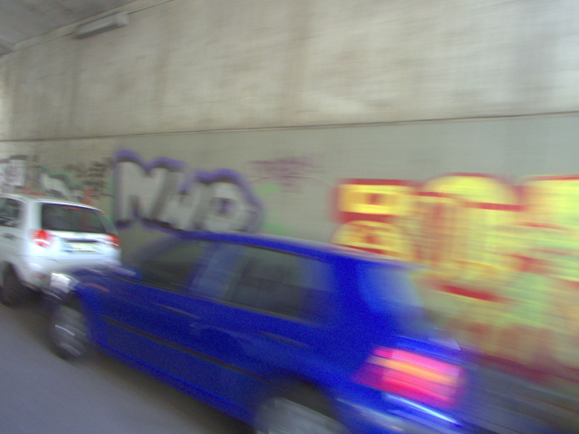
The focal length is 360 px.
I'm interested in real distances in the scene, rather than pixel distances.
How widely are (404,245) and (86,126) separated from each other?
6785mm

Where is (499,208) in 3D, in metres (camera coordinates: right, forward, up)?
(2.09, 3.71, 0.08)

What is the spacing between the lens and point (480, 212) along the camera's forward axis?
12.4ft

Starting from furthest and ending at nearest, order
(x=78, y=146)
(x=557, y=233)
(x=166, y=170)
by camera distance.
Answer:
(x=78, y=146), (x=166, y=170), (x=557, y=233)

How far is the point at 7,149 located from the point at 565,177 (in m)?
11.5

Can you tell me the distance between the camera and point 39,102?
838 centimetres

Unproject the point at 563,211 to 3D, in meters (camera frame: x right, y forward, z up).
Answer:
(2.53, 3.47, 0.04)

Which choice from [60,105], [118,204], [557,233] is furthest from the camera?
[60,105]

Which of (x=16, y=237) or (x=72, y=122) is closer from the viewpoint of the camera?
(x=16, y=237)

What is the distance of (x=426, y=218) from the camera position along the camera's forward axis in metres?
4.00

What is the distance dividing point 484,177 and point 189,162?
4195 millimetres

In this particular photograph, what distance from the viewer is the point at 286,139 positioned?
4943 millimetres

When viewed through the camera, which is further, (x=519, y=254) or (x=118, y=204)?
(x=118, y=204)

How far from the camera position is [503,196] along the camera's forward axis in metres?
3.70

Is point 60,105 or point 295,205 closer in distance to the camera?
point 295,205

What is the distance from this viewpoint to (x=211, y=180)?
5556 millimetres

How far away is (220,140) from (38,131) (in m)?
5.78

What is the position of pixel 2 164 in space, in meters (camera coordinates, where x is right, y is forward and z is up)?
(-7.63, 9.08, 1.34)

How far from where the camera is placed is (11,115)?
9.05 meters

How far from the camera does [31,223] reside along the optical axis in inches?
182

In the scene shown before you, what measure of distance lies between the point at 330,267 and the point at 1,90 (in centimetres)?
1150

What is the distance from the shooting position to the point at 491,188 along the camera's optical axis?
3763mm

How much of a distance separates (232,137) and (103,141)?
327 centimetres
